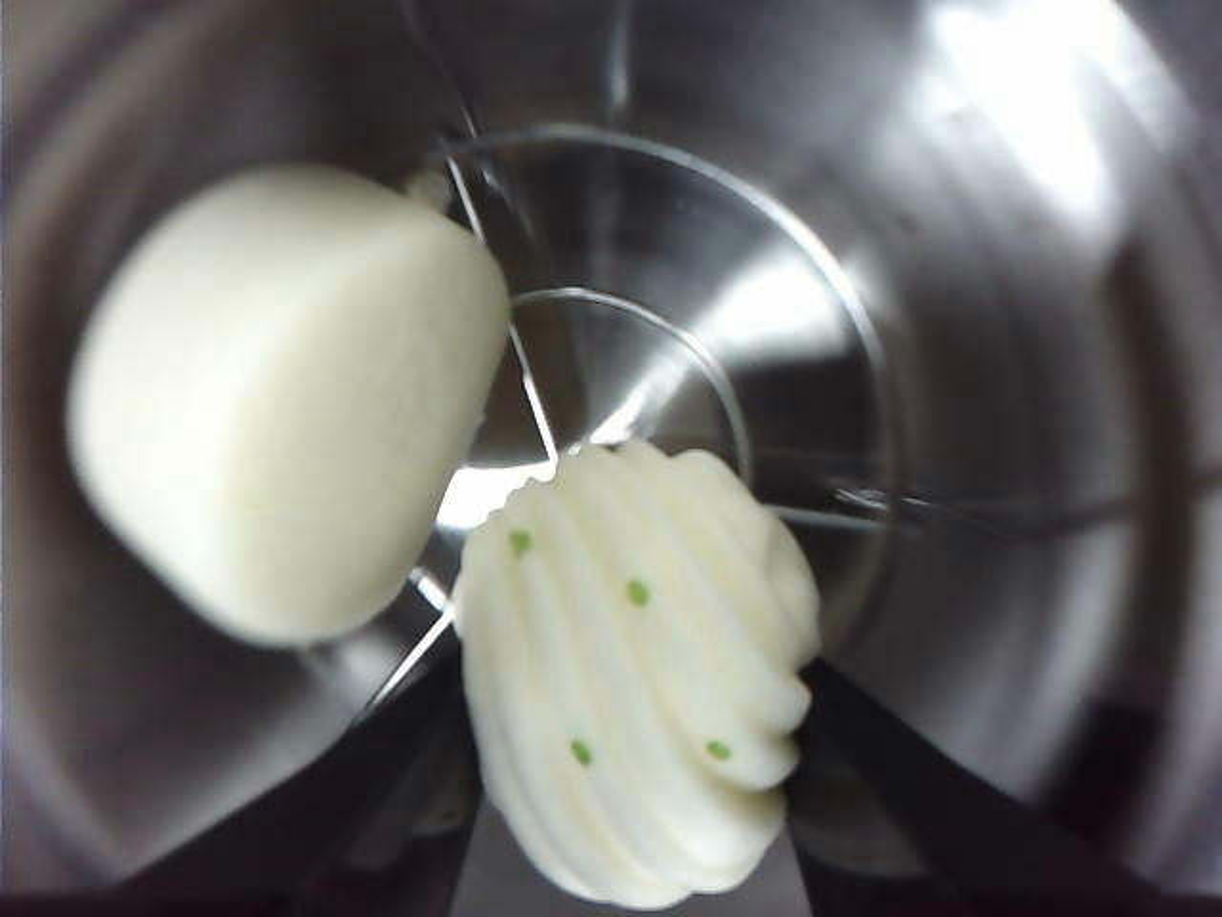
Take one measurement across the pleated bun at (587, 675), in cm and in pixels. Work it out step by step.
Actual size: about 4.1 cm
Endpoints: (464, 675), (799, 675)
Size in pixels = 799 - 464 = 335 px
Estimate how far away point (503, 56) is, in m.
0.12
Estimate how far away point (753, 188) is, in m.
0.13
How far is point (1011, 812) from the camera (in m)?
0.08
